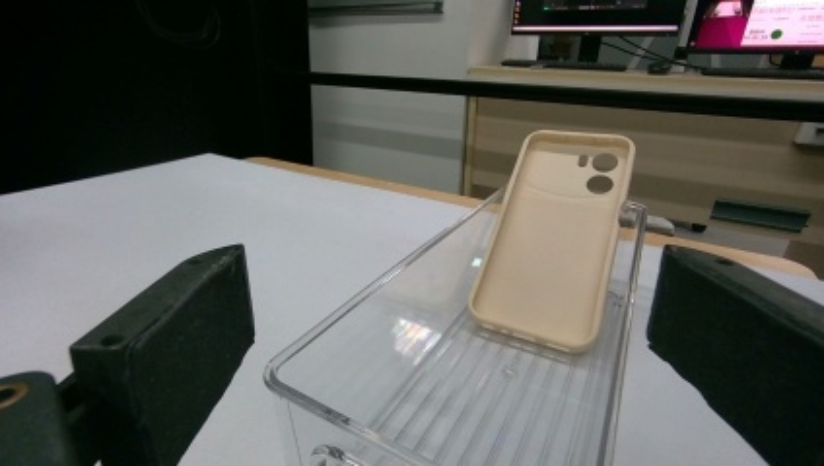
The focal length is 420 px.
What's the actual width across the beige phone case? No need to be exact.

Something like 8 centimetres.

